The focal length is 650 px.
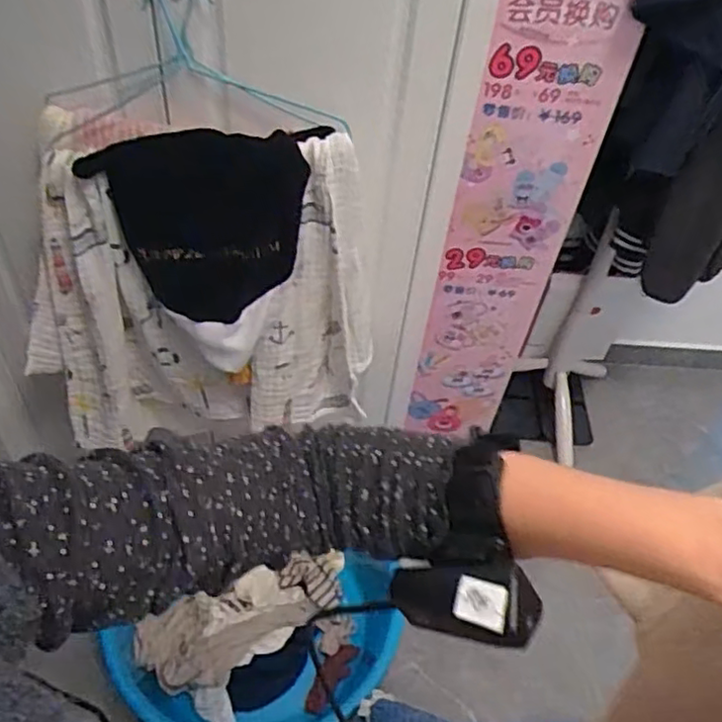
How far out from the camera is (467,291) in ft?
4.473

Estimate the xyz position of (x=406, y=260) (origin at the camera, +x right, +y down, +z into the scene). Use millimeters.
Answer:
(91, -198, 1280)

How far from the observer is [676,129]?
3.538ft

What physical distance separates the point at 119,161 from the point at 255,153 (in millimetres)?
182

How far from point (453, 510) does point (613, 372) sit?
6.092ft

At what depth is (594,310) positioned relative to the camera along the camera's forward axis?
1.671m

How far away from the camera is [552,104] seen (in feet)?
3.513

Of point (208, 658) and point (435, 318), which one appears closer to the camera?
point (208, 658)

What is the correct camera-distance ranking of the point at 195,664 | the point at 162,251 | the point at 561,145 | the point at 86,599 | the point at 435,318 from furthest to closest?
the point at 435,318, the point at 195,664, the point at 561,145, the point at 162,251, the point at 86,599

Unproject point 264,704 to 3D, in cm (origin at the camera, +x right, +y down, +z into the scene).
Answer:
(-19.2, 68.3, 129.1)

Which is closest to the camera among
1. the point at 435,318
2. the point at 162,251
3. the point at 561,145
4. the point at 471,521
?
the point at 471,521

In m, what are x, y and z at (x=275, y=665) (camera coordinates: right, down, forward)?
(-0.172, 0.611, 1.306)

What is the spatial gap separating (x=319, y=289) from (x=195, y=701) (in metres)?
0.841

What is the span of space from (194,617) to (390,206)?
2.990 feet

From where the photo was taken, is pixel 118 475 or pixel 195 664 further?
pixel 195 664

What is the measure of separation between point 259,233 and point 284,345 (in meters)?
0.217

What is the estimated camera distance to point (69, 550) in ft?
0.855

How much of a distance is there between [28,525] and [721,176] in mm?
1215

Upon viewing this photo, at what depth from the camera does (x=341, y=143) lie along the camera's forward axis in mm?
849

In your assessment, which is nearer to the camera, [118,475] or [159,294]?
[118,475]

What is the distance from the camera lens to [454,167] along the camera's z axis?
1114 mm

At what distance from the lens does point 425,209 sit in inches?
47.22

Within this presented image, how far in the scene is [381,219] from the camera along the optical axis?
1249 millimetres
